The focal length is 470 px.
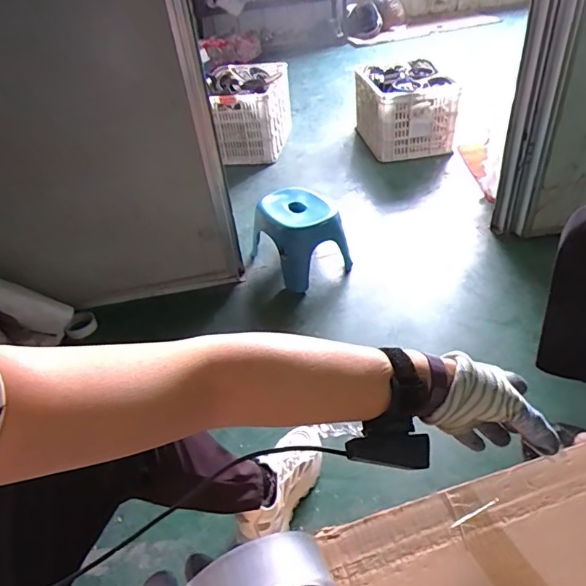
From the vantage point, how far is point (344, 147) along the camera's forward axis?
6.996ft

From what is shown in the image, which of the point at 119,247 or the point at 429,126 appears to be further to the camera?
the point at 429,126

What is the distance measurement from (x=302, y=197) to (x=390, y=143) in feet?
2.17

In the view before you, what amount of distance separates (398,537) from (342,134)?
2.18 m

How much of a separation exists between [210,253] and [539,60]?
40.77 inches

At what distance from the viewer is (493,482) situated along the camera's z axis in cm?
53.7

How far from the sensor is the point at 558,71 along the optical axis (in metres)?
1.13

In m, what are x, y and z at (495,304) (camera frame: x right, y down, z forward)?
(0.526, 0.029, 1.218)

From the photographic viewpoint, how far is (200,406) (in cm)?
32.7

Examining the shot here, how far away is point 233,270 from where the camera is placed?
1.51m

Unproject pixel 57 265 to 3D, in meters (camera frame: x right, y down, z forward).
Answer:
(-0.728, -0.084, 1.452)

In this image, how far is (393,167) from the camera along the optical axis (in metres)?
2.02

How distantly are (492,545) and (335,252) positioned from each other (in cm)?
114.8

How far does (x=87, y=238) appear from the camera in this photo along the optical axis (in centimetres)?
143.9

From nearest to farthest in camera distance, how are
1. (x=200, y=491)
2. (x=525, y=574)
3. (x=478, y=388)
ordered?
(x=478, y=388), (x=525, y=574), (x=200, y=491)

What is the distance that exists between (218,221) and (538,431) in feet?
3.78

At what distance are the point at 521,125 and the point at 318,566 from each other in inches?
50.40

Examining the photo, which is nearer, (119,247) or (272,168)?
(119,247)

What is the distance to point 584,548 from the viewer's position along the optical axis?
0.48 m

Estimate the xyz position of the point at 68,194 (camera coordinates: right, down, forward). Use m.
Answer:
(-0.651, -0.286, 1.361)

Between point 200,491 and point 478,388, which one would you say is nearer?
point 478,388

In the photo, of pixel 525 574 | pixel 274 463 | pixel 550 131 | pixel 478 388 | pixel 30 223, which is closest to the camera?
pixel 478 388

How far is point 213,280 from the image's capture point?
1.47m
